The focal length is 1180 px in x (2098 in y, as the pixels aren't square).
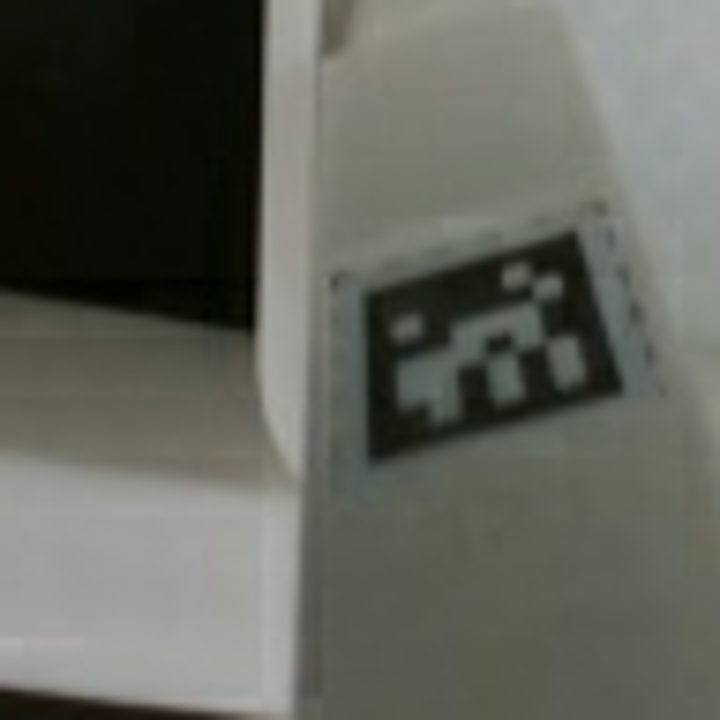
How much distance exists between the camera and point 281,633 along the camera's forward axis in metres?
0.168

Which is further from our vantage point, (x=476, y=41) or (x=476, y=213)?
(x=476, y=41)

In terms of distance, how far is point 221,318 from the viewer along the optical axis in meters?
0.188

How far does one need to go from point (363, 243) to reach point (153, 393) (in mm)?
66

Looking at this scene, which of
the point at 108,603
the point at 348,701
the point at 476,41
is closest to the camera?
the point at 348,701

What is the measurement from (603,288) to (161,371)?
0.091m

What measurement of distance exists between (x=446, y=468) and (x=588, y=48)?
0.093 metres

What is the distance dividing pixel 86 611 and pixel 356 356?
0.076 m

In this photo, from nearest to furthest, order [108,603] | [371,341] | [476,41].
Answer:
[371,341]
[476,41]
[108,603]

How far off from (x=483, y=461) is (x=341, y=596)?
0.014m

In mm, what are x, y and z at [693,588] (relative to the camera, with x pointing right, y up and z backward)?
(22, -9, -78)

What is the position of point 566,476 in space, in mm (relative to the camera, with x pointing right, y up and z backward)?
(15, -5, -88)

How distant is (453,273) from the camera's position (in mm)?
110

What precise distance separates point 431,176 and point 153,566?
0.062 meters

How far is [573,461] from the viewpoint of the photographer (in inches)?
3.52

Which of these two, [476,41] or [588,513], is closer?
[588,513]

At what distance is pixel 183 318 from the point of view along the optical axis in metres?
0.188

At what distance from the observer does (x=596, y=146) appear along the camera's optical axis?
121 millimetres

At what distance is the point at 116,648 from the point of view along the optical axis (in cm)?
16.9

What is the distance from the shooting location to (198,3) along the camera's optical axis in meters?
0.176

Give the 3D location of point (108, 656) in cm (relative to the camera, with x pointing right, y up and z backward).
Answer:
(-3.5, -2.3, -16.9)

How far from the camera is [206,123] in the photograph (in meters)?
0.180

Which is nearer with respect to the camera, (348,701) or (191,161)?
(348,701)
